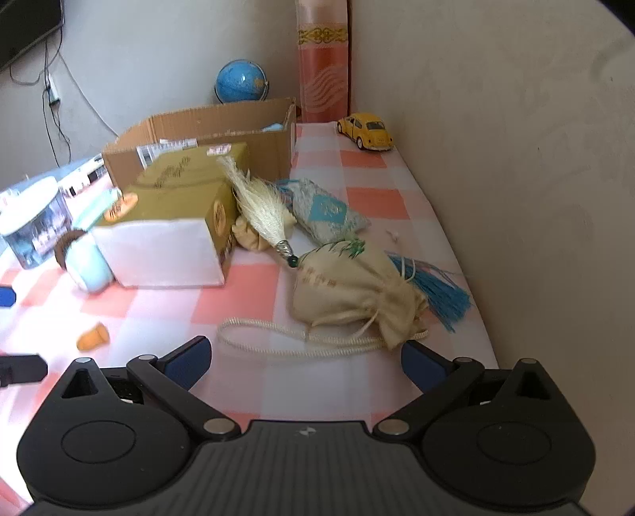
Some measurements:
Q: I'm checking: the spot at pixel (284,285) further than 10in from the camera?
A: no
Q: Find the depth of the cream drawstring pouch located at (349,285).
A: 16.0cm
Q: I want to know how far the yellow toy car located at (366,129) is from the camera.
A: 36.2cm
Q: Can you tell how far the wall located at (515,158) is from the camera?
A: 13.9cm
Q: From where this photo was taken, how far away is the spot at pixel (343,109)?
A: 80.6cm
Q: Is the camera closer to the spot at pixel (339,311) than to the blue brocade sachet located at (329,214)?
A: yes
